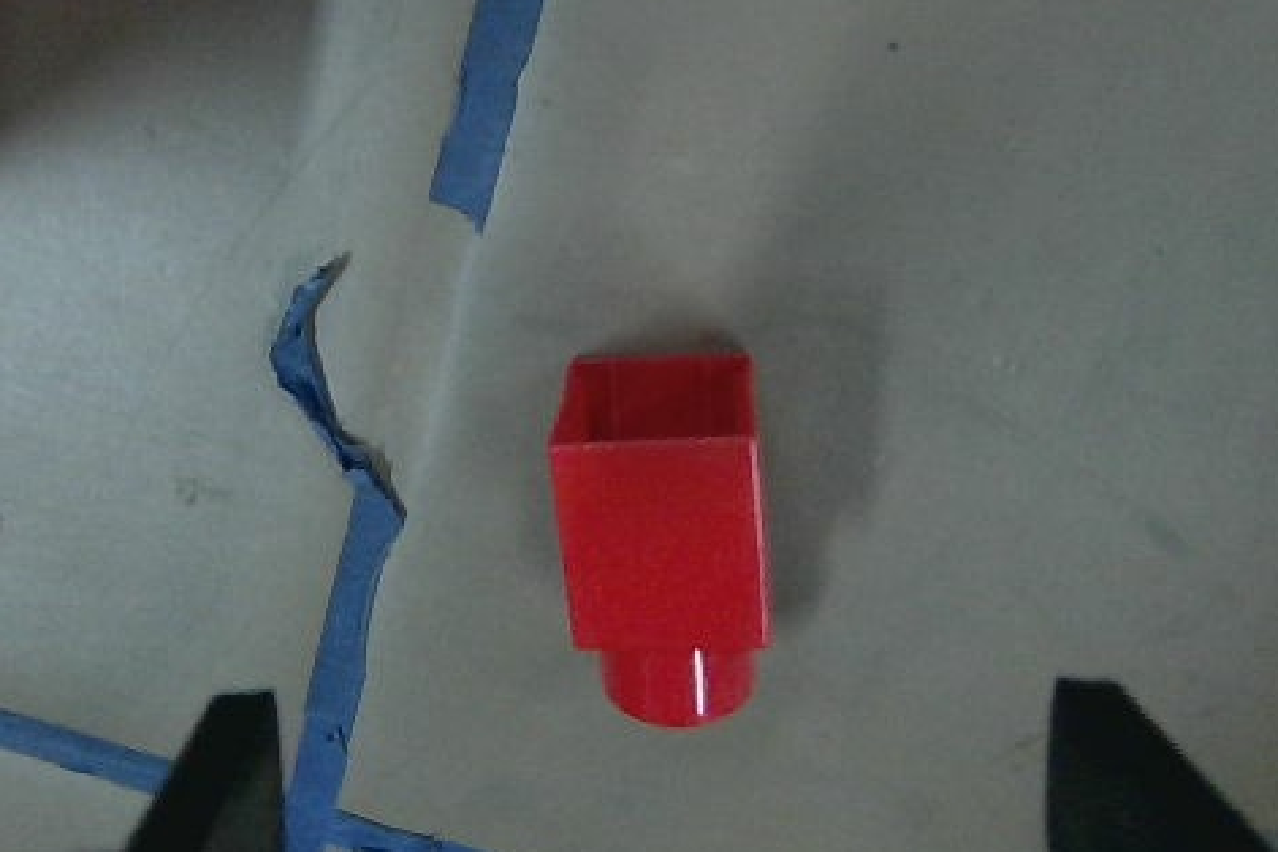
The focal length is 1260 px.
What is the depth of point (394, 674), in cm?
24.5
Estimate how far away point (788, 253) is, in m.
0.210
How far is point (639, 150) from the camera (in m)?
0.207
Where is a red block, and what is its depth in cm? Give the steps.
Location: (657, 492)
Edge pixels: (648, 360), (671, 726)
Size in the image = √((671 − 648)² + (726 − 360)²) = 367 px
Physical size ≈ 5.9 cm
Distance from the camera = focal length × physical size / size in the image = 1260 × 5.9 / 367 = 20.3 cm
